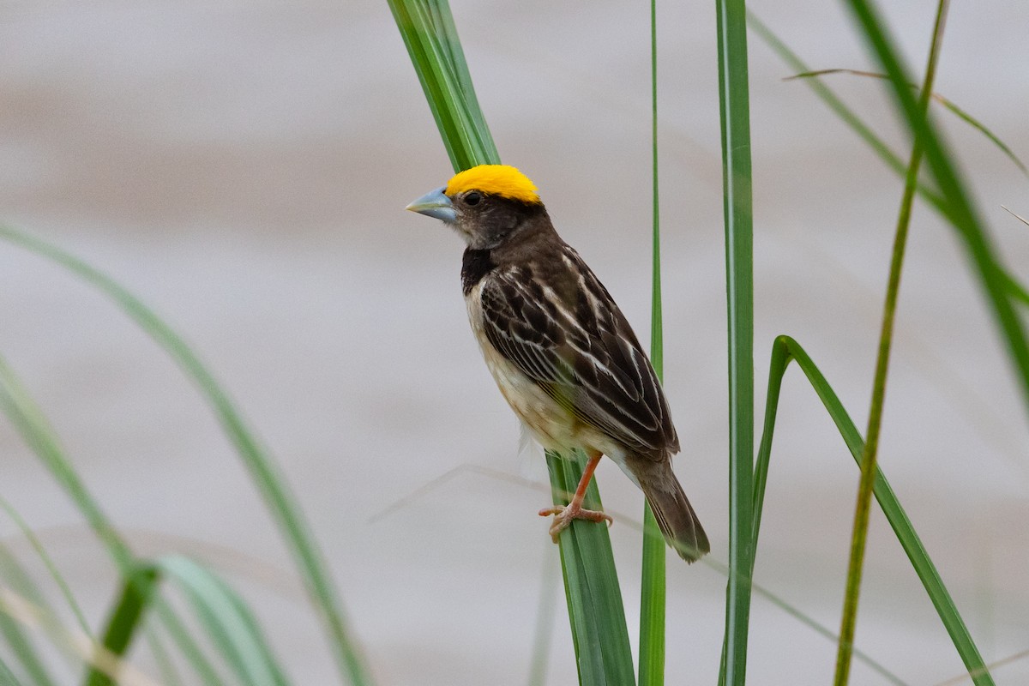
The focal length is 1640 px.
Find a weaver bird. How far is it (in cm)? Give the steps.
Location: (562, 346)
Endpoints: (460, 174), (689, 560)
Size in the image = √((689 − 460)² + (560 − 174)²) = 449 px
True size ≈ 14.0 cm
Distance from the camera = focal length × true size ÷ size in the image = 1640 × 14.0 ÷ 449 = 51.1 cm
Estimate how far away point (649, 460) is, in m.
0.498
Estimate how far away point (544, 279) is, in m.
0.529
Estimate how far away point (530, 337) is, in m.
0.514
